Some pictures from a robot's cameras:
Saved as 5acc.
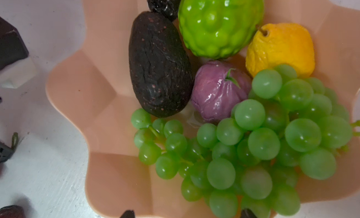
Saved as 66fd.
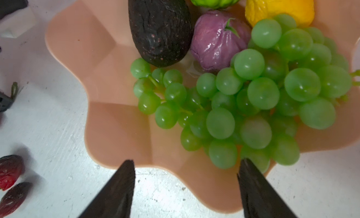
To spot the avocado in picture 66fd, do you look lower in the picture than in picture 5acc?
No.

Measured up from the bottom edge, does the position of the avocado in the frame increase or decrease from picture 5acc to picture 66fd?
Increase.

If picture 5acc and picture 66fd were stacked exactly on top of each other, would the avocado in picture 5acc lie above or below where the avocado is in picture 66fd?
Below.

